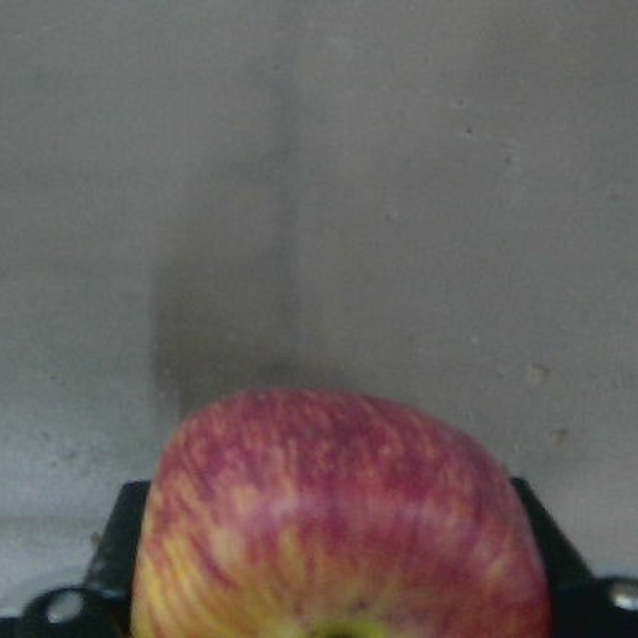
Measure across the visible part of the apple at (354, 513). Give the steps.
True size ≈ 5.7 cm
Edge pixels: (145, 513), (524, 513)
Size in pixels = 524 − 145 = 379 px
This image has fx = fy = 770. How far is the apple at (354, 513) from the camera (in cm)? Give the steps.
Depth = focal length × true size ÷ size in pixels = 770 × 5.7 ÷ 379 = 11.6 cm
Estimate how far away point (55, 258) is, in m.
0.159
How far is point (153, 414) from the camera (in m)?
0.160
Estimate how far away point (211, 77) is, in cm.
15.5
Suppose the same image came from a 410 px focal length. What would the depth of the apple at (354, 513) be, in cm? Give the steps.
Depth = focal length × true size ÷ size in pixels = 410 × 5.7 ÷ 379 = 6.2 cm
